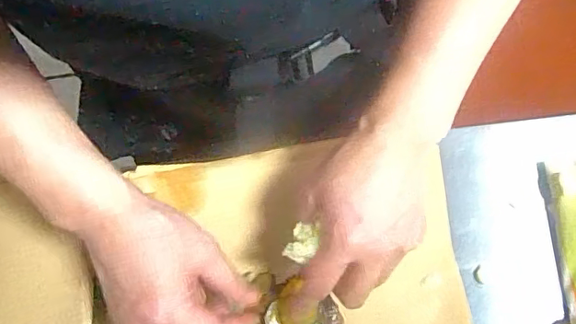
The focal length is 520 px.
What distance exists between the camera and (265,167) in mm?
507

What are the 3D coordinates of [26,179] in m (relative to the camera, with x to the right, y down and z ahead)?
(-0.181, 0.014, 0.376)

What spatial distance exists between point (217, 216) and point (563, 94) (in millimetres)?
1422

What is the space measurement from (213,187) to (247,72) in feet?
0.538

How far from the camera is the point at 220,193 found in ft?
1.691

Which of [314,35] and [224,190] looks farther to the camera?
[224,190]

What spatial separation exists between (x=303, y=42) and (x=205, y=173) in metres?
0.202

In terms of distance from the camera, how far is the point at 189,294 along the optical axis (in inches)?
14.28

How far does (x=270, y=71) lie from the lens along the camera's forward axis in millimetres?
385

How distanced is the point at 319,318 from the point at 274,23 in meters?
0.238

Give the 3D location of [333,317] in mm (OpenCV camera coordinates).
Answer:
(40, 134, 439)

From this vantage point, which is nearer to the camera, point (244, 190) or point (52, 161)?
point (52, 161)

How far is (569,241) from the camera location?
1.520ft

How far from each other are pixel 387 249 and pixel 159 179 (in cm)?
25.4

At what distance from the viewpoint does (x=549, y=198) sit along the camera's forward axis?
491 millimetres

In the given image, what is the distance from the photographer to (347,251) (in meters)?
0.372

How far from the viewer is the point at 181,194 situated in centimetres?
52.5

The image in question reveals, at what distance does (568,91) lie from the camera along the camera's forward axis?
5.103 feet

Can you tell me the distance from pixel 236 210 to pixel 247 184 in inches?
1.07

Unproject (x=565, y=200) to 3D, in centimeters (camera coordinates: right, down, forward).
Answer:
(26.2, 3.6, 47.1)
